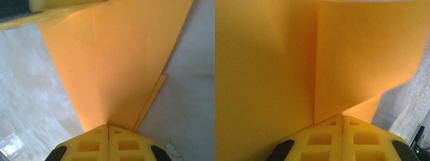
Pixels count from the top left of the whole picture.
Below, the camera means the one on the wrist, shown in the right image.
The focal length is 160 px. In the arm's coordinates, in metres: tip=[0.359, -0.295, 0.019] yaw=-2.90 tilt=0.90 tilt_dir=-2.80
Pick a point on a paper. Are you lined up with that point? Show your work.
Paper: pixel (263, 48)
Spot straight below the gripper: (336, 120)
Error right in the picture ≈ -0.035 m
Error up in the picture ≈ 0.053 m
Picture right, in the arm's axes = (cos(yaw), sin(yaw)) = (cos(-2.90), sin(-2.90)) = (-0.971, -0.239)
Picture up, in the arm's axes = (-sin(yaw), cos(yaw)) = (0.239, -0.971)
Move = error right × picture right + error up × picture up = -0.035 × (-0.971, -0.239) + 0.053 × (0.239, -0.971) = (0.047, -0.043) m
Goal = tip + move = (0.359, -0.295) + (0.047, -0.043) = (0.406, -0.338) m
Distance to move = √(0.047² + (-0.043)²) = 0.064 m
Lined up (within 0.02 m)? 0.064 ≥ 0.02, so no
